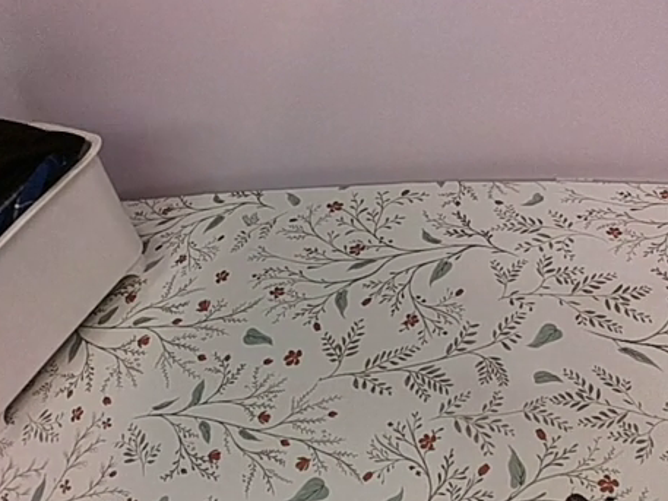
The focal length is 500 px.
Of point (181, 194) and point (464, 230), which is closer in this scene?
point (464, 230)

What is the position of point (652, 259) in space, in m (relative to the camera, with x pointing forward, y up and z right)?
(0.399, -0.004, 0.297)

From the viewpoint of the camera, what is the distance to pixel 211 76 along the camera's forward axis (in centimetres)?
52.2

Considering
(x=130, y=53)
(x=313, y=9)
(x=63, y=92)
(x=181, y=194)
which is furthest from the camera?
(x=181, y=194)

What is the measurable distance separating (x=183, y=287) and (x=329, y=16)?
1.050 ft

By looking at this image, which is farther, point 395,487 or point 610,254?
point 610,254

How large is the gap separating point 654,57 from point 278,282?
1.434ft

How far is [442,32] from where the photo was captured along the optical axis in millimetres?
434

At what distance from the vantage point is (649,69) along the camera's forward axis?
1.303ft

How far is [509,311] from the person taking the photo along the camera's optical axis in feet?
1.327

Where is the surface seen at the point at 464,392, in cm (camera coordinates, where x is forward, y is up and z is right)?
(36.6, -10.9, 10.1)

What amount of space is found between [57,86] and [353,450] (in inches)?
22.45

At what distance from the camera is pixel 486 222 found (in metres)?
0.482

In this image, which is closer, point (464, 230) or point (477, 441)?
point (477, 441)

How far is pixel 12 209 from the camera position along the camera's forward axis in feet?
1.278

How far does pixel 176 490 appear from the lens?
361mm

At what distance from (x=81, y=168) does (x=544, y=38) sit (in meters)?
0.450

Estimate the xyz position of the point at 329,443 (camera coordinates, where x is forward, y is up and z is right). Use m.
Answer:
(0.363, -0.148, -0.003)

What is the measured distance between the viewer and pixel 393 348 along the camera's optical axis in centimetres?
40.9

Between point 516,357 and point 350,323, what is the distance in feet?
0.486

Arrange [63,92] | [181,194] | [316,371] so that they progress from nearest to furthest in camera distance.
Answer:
[316,371] < [63,92] < [181,194]

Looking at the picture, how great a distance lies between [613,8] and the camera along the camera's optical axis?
14.45 inches

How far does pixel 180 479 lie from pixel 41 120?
537mm
